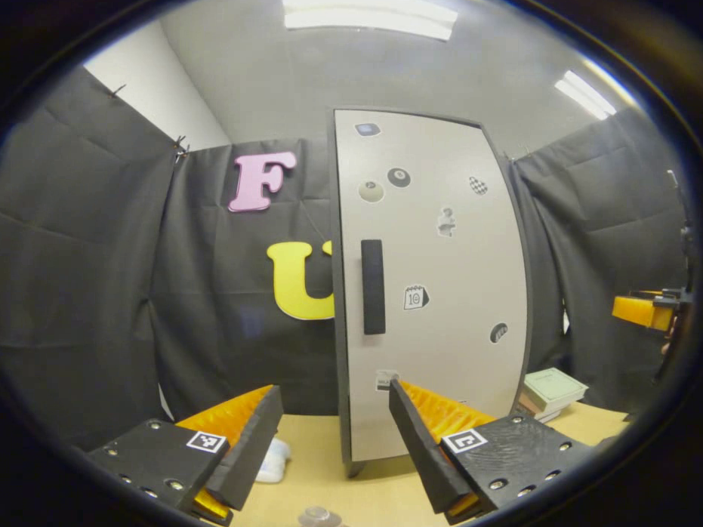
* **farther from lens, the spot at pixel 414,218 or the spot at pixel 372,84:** the spot at pixel 372,84
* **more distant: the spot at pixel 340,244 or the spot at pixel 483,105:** the spot at pixel 483,105
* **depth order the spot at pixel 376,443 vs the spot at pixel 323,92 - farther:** the spot at pixel 323,92
